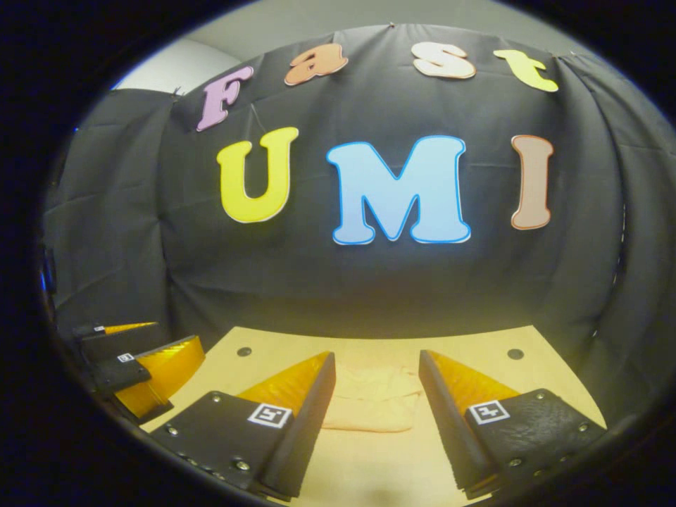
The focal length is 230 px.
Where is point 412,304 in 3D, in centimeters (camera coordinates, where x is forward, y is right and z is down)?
(64.9, 22.6, 17.9)

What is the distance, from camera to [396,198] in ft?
1.87

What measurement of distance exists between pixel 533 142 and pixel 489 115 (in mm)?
167

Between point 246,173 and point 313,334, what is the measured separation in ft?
2.30

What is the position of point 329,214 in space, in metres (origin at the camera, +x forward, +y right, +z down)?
(0.648, -0.025, -0.128)

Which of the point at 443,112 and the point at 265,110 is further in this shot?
the point at 265,110

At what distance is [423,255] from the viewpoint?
600 mm

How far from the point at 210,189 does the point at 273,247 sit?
37.2 cm

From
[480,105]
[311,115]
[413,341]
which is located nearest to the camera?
[480,105]

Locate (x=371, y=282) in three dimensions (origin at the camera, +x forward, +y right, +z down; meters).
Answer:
(0.664, 0.099, 0.097)

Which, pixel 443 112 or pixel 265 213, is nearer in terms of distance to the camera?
pixel 443 112

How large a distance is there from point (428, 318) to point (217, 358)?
78.7cm

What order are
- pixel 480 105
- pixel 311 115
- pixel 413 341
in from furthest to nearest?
pixel 413 341
pixel 311 115
pixel 480 105

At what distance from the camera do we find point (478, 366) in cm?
51.3

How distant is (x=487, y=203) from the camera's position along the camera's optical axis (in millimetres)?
508

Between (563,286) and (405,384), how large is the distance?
0.63 m

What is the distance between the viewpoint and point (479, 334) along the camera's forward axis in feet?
2.15

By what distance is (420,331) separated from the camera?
2.200 feet

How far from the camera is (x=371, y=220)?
23.99 inches

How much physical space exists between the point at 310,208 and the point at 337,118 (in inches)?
12.99

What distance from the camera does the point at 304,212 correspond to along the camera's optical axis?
66.7 centimetres

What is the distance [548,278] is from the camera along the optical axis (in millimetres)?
492
